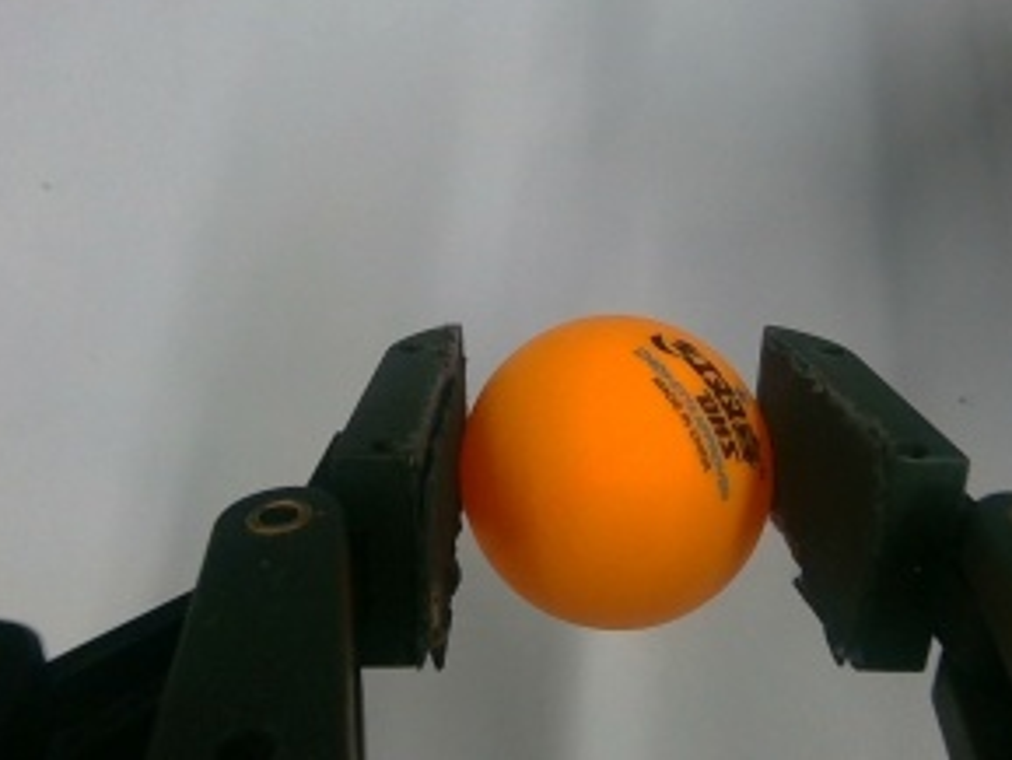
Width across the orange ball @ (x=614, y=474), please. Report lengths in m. 0.034 metres
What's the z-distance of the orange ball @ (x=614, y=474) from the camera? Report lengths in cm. 7.3 centimetres
